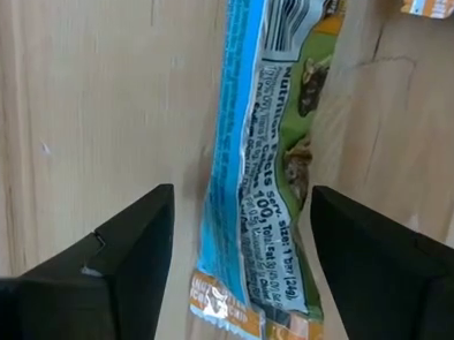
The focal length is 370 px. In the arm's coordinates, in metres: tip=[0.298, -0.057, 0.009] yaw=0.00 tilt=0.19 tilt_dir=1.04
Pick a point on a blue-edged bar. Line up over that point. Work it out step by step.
Blue-edged bar: pixel (270, 62)
Where the gripper would land: (243, 201)
Gap right in the image ≈ 0.002 m
Gap up in the image ≈ 0.040 m
Image right, in the arm's axes = (cos(yaw), sin(yaw)) = (cos(0.00), sin(0.00)) = (1.000, 0.000)
Image up, in the arm's axes = (-sin(yaw), cos(yaw)) = (0.000, 1.000)
Move = gap right * image right + gap up * image up = 0.002 * (1.000, 0.000) + 0.040 * (0.000, 1.000) = (0.002, 0.040) m
Goal = tip + move = (0.298, -0.057) + (0.002, 0.040) = (0.300, -0.017) m
Length of the move = sqrt(0.002^2 + 0.040^2) = 0.040 m
Lined up before moving (within 0.02 m)? 0.040 >= 0.02, so no
